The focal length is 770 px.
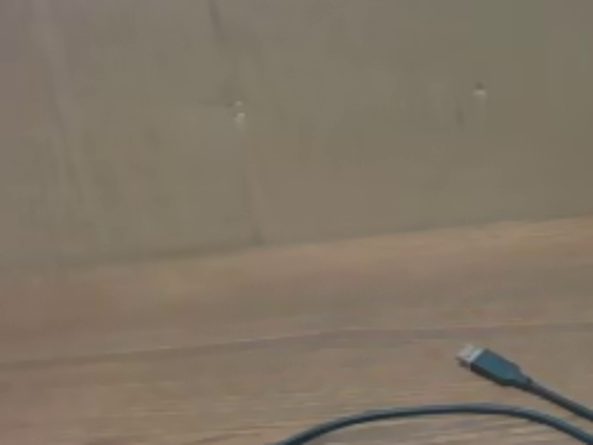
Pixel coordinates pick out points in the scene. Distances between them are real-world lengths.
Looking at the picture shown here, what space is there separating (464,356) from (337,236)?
228mm

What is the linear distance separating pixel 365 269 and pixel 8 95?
0.328 metres

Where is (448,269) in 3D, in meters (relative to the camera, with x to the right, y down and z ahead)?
(0.113, 0.035, 0.554)

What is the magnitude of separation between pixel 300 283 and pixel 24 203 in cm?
27.0

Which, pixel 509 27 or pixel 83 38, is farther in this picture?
pixel 83 38

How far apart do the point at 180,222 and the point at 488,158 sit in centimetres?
26.7

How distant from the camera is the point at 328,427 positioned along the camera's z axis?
16.22 inches

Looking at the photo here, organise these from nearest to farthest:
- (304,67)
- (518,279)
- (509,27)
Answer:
(518,279) → (509,27) → (304,67)

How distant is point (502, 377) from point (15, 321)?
15.11 inches

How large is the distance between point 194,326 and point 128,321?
2.19 inches

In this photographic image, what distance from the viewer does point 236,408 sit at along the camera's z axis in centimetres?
44.5

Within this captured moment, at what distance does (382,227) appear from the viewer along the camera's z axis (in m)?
0.638

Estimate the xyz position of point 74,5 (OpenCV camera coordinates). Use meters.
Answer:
(-0.168, -0.166, 0.621)

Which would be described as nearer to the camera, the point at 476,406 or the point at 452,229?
the point at 476,406

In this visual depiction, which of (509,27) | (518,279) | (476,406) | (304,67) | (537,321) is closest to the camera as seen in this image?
(476,406)

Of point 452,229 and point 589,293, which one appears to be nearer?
point 589,293

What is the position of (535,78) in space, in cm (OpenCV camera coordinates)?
(18.3, -10.9, 56.9)

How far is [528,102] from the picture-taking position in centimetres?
57.6

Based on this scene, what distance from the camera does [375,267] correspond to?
581 millimetres

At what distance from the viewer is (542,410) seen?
0.388 m

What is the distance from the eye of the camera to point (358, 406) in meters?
0.423

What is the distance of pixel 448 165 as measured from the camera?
608mm

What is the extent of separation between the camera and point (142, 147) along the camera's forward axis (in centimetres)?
65.4
